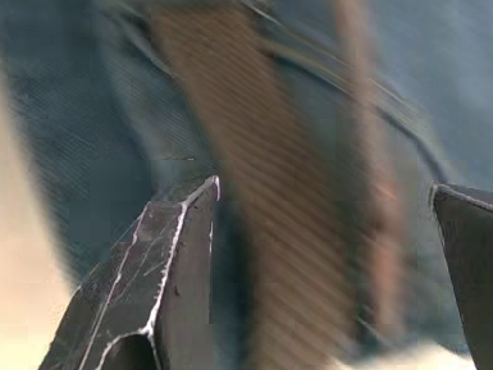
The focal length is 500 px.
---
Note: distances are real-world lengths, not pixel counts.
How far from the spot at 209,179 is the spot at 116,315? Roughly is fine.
4 cm
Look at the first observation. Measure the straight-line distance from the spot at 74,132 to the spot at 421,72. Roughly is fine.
12 cm
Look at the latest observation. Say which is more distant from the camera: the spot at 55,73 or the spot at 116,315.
the spot at 55,73
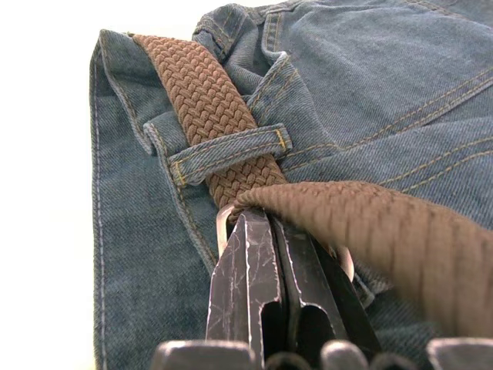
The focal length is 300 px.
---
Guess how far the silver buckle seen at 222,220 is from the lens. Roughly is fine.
10 cm
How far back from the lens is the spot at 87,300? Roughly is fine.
11 cm
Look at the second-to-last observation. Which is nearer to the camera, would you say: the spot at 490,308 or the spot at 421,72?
the spot at 490,308
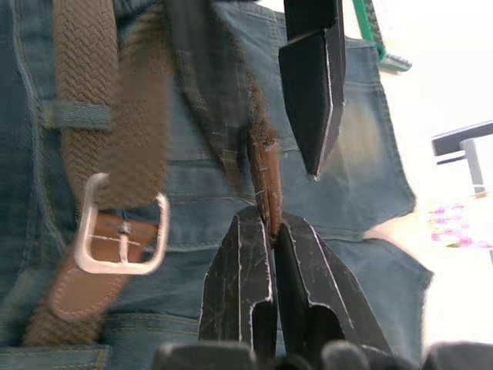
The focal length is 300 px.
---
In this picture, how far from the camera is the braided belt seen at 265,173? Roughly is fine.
9 cm
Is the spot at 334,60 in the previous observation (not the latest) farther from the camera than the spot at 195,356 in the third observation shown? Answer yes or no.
yes
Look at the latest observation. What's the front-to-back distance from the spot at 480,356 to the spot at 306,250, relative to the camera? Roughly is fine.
2 cm
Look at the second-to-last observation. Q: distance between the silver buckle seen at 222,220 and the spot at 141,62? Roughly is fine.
10 cm
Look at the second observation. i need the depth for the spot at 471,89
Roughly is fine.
17 cm
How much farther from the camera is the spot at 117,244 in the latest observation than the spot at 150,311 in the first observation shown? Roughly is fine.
9 cm
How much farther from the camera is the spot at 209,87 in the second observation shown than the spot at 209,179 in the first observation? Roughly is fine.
4 cm
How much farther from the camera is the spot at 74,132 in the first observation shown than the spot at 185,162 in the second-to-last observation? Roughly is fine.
4 cm
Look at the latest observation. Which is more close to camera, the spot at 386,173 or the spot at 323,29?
the spot at 323,29
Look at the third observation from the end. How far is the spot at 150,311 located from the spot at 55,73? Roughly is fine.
11 cm
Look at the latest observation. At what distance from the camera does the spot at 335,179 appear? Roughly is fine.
34 cm
